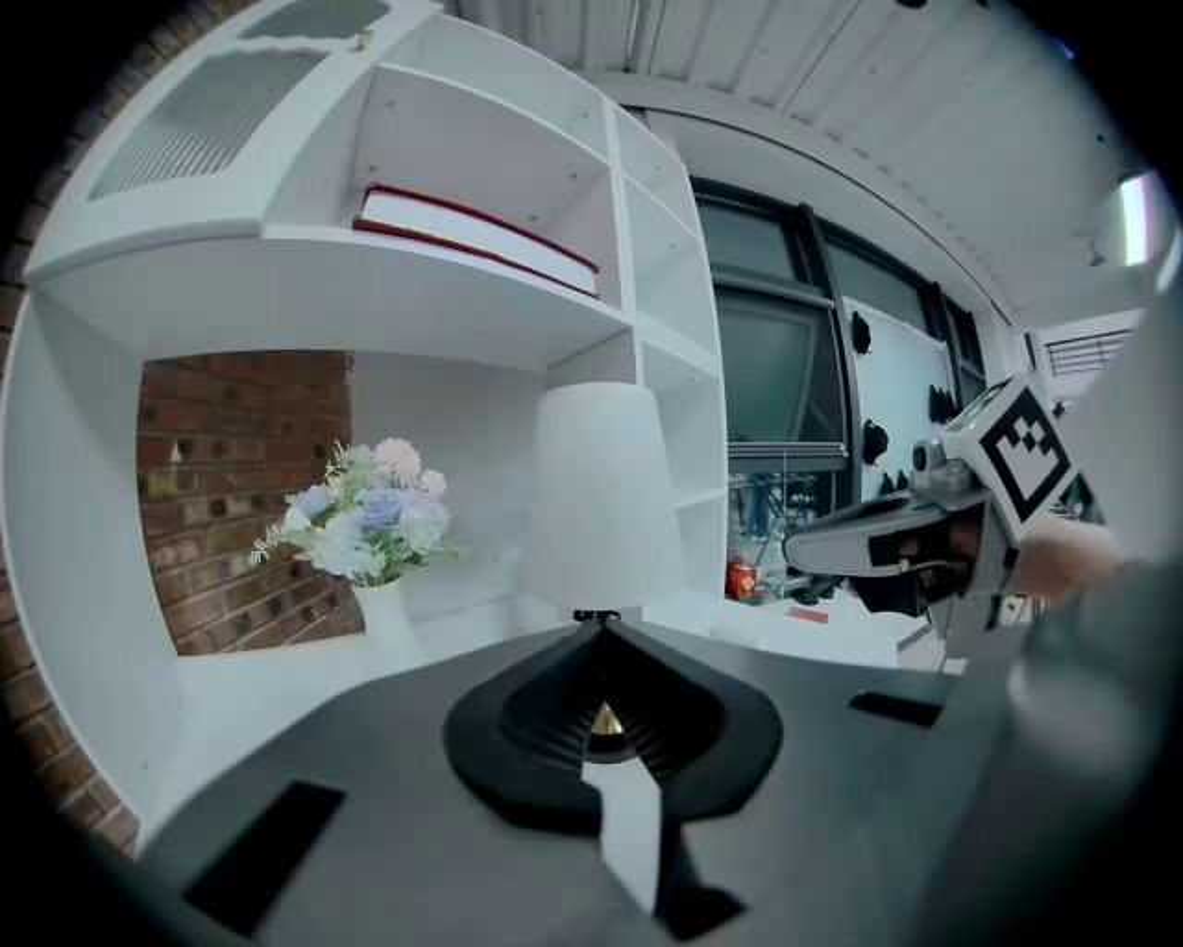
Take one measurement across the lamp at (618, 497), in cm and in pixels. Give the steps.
Physical span ~ 11.5 cm
Opposite edges: (533, 497), (673, 497)
Span in pixels = 673 - 533 = 140 px
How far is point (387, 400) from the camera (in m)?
0.655
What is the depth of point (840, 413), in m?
1.161
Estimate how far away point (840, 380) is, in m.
1.139
